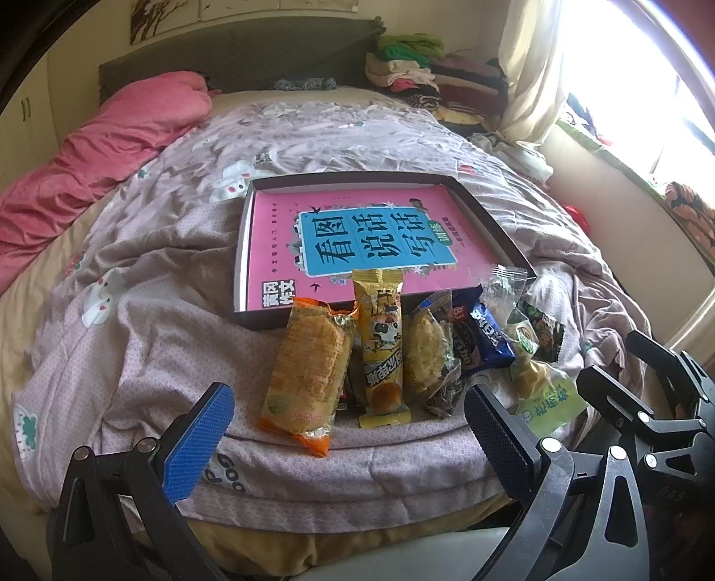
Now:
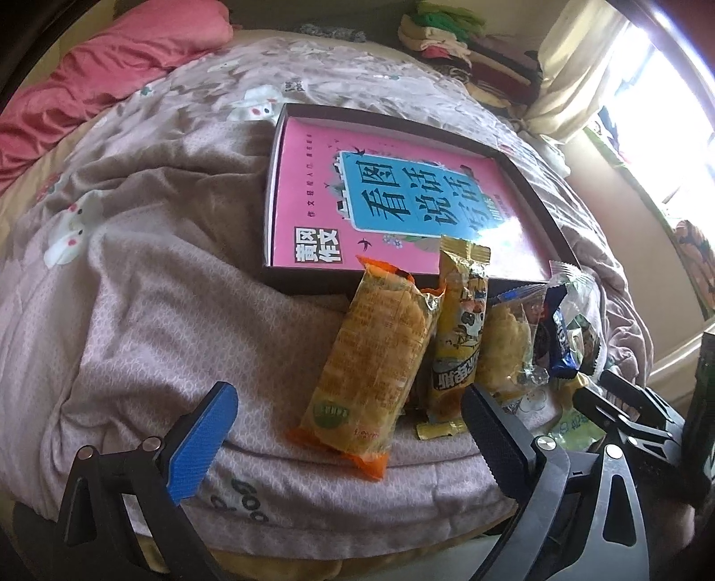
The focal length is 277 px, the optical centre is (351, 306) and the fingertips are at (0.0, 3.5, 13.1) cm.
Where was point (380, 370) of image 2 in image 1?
[306, 370]
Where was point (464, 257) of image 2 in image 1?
[376, 282]
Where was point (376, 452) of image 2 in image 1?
[314, 433]
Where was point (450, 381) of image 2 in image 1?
[375, 379]
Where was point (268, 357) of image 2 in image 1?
[244, 374]
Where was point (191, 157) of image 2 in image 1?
[184, 238]
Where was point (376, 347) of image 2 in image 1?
[302, 355]
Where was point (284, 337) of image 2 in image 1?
[253, 359]
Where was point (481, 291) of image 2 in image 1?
[391, 305]
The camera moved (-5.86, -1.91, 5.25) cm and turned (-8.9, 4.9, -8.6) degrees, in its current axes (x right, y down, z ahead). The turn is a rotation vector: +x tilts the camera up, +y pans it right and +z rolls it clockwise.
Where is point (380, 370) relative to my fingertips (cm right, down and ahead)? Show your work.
In image 1: (306, 370)
Lens distortion: small
Without the rotation = (306, 370) rotated by (8.9, -4.9, 8.6) degrees = (277, 318)
Shift in x = 277 − 380 = -103 px
Pixels from centre = 277 − 351 = -74 px
Depth = (focal length × move right − pixels from centre × move ahead) / shift = (277 × (-5.86) − (-74) × 5.25) / (-103) = (-1623.22 − (-388.5)) / (-103) = -1234.72 / (-103) = 12.0 cm
Right of the camera = (x − centre x) × depth / focal length = (380 − 351) × 12.0 / 277 = 1.3 cm
Down from the camera = (y − centre y) × depth / focal length = (370 − 306) × 12.0 / 277 = 2.8 cm
Offset = (right, down, depth) − fingertips = (1.3, 2.8, 12.0) − (0.0, 3.5, 13.1) = (1.3, -0.7, -1.1) cm
Is that point where the fingertips would close? yes
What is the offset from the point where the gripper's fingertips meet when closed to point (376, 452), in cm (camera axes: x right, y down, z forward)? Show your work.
In image 1: (314, 433)
Lens distortion: too large to triangulate
Depth by eye ≈ 11.7 cm
Right of the camera ≈ 1.2 cm
Down from the camera ≈ 6.9 cm
Offset = (right, down, depth) − fingertips = (1.2, 6.9, 11.7) − (0.0, 3.5, 13.1) = (1.2, 3.4, -1.4) cm
Is that point where the fingertips would close? no
